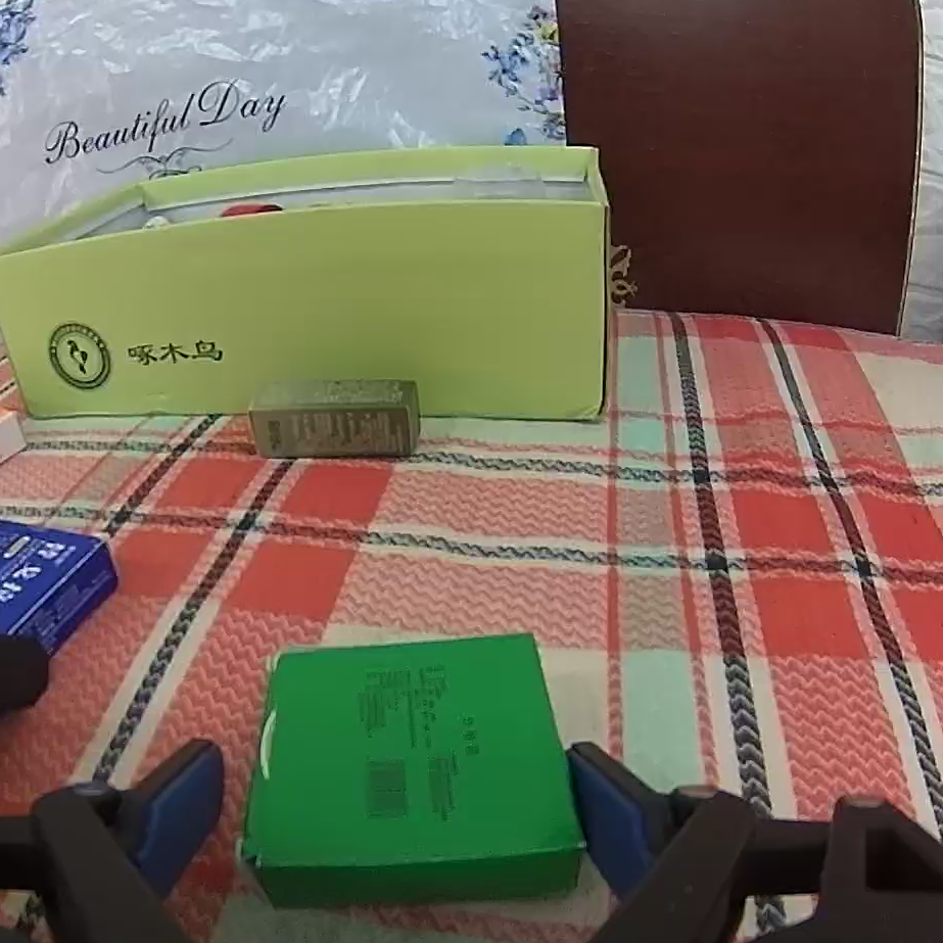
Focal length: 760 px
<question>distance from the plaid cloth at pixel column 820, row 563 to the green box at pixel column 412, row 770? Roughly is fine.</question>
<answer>About 158 mm.</answer>
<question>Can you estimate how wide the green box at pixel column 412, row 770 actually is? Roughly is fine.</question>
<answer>About 56 mm.</answer>
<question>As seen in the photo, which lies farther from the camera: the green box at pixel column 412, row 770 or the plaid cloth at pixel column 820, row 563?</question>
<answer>The plaid cloth.</answer>
